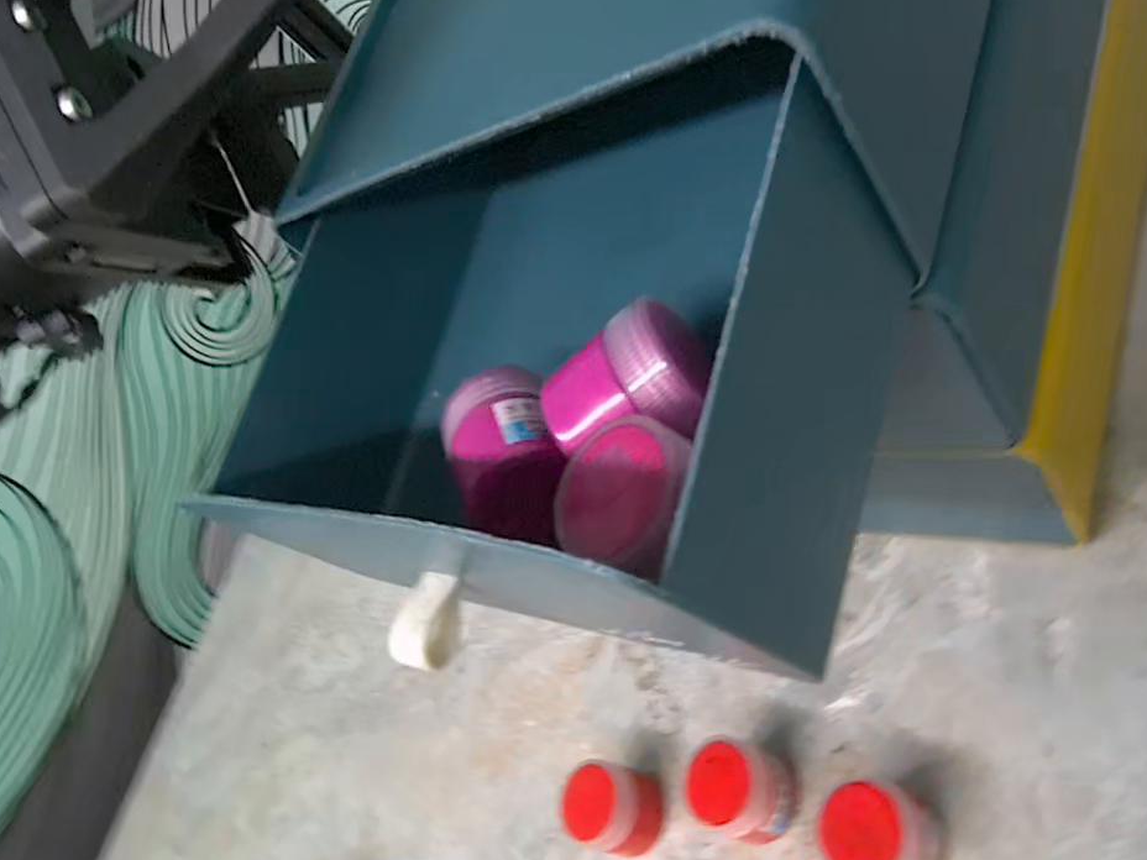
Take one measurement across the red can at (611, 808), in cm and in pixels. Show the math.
True size ≈ 4.3 cm
Edge pixels: (564, 792), (661, 825)
Apparent size = √((661 − 564)² + (825 − 792)²) = 102 px
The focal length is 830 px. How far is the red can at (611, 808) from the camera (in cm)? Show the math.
Depth = focal length × true size / apparent size = 830 × 4.3 / 102 = 35.0 cm
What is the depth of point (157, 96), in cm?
20.8
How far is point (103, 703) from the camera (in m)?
0.720
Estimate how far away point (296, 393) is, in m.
0.268
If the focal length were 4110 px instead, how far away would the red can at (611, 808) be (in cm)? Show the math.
Depth = focal length × true size / apparent size = 4110 × 4.3 / 102 = 173.3 cm
